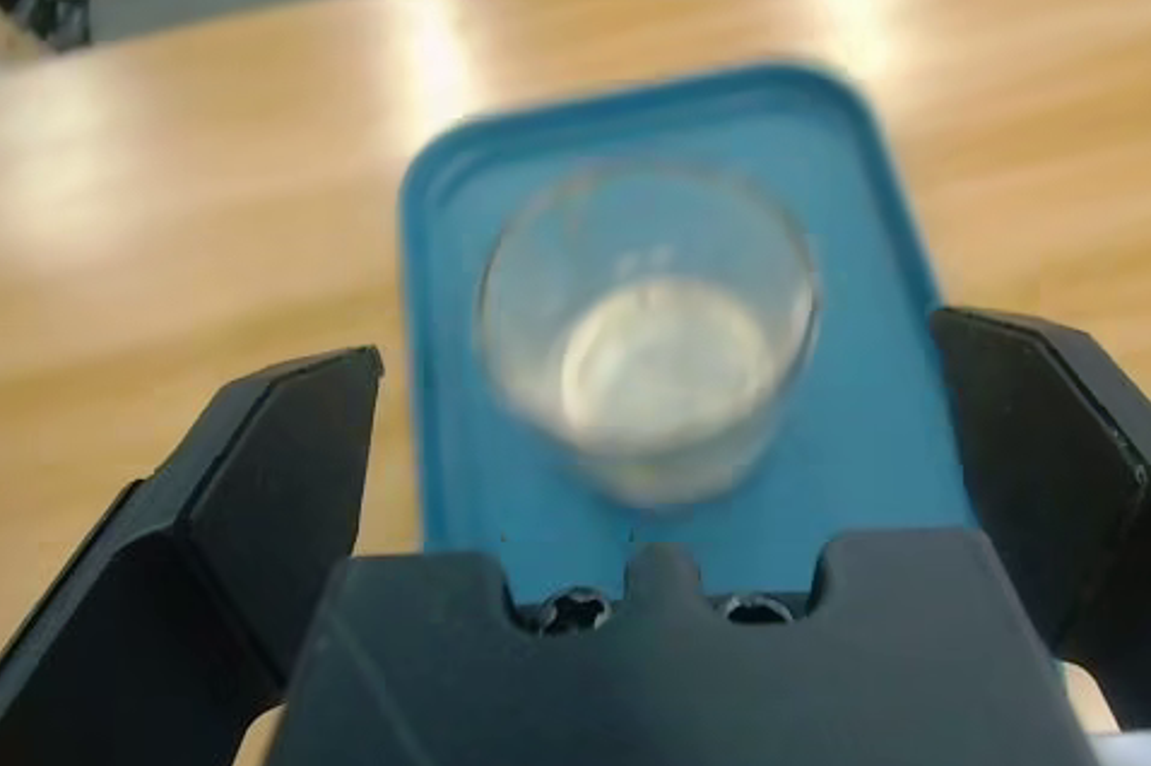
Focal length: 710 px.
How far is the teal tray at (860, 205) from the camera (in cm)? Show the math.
Physical size ~ 17.0 cm
Edges: (413, 390), (938, 303)
Size in the image = sqrt((938 - 413)**2 + (390 - 303)**2) = 532 px
Depth = focal length * physical size / size in the image = 710 * 17.0 / 532 = 22.7 cm
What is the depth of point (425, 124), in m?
0.274
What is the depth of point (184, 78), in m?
0.294
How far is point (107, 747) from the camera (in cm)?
6.6
